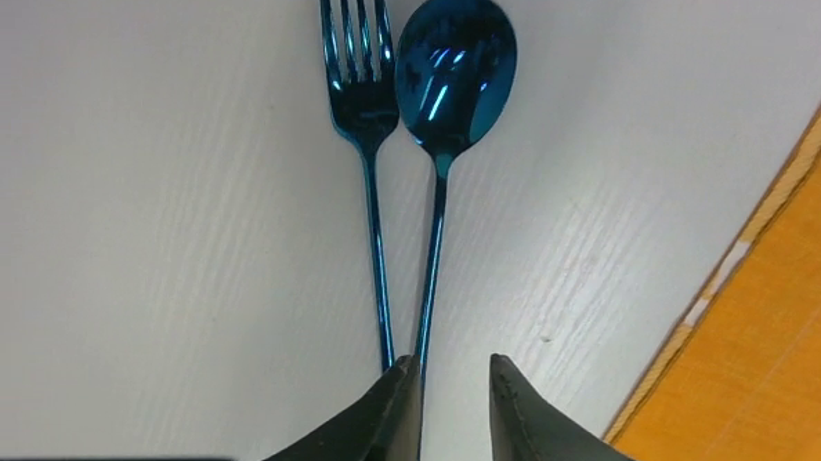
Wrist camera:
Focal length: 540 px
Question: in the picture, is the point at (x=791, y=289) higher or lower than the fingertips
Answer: higher

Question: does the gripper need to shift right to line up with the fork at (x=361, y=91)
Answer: no

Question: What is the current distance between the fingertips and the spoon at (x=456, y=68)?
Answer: roughly 9.9 centimetres

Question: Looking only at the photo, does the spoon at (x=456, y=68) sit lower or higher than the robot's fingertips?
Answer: higher

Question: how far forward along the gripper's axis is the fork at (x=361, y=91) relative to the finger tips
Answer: roughly 9.1 centimetres

